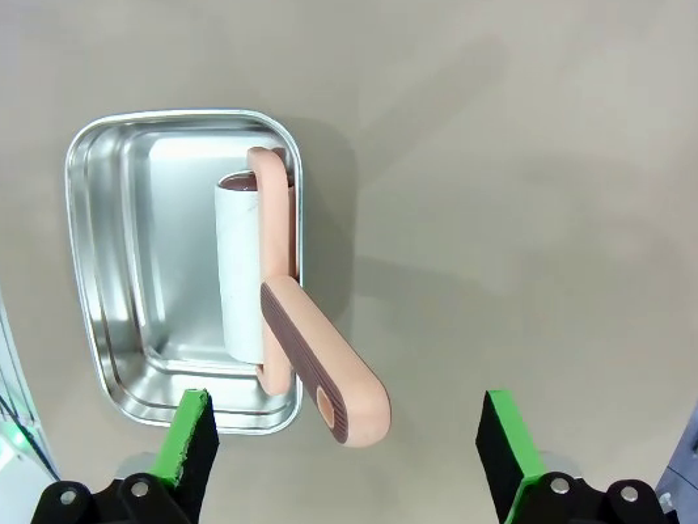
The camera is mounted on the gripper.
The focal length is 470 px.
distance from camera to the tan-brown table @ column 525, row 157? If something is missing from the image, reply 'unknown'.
That's 273 millimeters.
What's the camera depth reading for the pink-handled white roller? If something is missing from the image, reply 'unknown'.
Depth: 211 millimeters.
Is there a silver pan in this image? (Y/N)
Y
